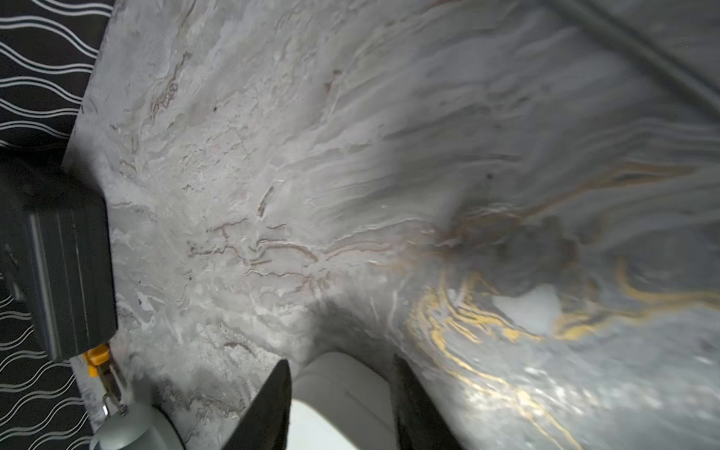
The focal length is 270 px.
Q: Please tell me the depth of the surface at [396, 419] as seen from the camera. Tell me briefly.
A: In this image, the depth of the surface at [396, 419] is roughly 87 millimeters.
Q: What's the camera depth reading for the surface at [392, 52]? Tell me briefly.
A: The z-distance from the camera to the surface at [392, 52] is 117 millimeters.
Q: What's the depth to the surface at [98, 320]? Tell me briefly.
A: Along the camera's viewing axis, the surface at [98, 320] is 316 millimeters out.
